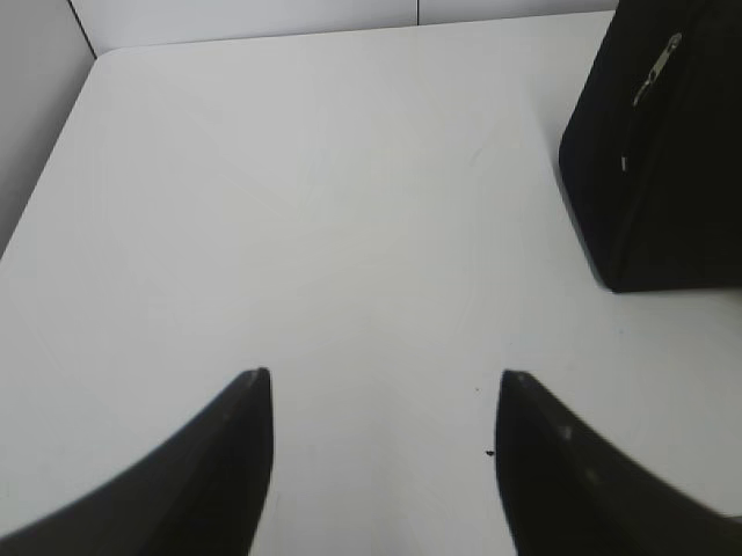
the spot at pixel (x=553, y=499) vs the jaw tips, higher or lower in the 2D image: lower
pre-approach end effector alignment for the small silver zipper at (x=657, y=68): 147mm to the right; 62mm up
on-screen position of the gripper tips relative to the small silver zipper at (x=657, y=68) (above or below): below
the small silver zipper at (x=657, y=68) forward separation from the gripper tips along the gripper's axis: 221mm
